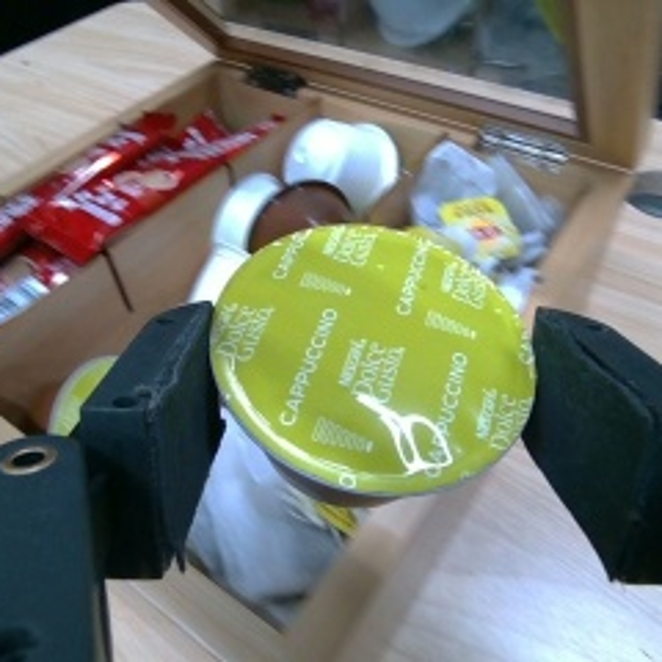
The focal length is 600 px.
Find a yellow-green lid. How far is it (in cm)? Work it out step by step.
Position in the image: (370, 351)
Edge pixels: (228, 290), (517, 434)
Size in pixels = √((517 - 228)² + (434 - 290)²) = 323 px
True size ≈ 4.5 cm
Depth = focal length × true size / size in pixels = 600 × 4.5 / 323 = 8.4 cm
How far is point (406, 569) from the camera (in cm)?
16.6
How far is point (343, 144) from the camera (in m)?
0.26
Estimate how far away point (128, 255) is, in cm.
23.3
